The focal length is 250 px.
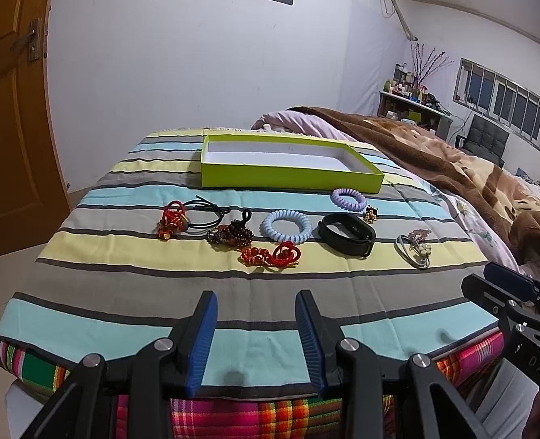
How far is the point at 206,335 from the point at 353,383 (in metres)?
0.06

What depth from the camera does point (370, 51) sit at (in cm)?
175.7

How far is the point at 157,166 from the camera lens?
1.190 feet

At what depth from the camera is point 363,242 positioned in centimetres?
23.8

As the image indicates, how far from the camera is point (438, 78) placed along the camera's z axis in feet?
6.09

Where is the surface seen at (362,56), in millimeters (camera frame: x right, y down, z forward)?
(840, -1450, 1744)

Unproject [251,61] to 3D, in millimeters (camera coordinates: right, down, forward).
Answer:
(-98, -967, 1290)

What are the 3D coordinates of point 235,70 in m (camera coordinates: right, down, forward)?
(-0.192, -0.883, 1.271)

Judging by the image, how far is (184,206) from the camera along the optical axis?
0.27m

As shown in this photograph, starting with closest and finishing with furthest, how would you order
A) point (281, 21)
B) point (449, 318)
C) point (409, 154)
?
point (449, 318)
point (409, 154)
point (281, 21)

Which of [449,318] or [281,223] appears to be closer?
[449,318]

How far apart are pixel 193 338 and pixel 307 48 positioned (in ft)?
6.13

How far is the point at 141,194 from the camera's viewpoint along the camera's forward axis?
0.29m

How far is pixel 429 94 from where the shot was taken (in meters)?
1.81

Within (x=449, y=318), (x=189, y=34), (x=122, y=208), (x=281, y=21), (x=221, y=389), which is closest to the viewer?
(x=221, y=389)

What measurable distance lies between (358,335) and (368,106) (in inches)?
97.80

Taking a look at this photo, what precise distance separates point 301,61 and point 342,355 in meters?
1.83

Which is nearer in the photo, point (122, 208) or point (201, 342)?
point (201, 342)

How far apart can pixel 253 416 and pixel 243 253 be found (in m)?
0.14

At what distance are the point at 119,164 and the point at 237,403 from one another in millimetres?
404

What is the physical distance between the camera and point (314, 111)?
33.45 inches

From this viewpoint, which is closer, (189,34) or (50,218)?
(50,218)
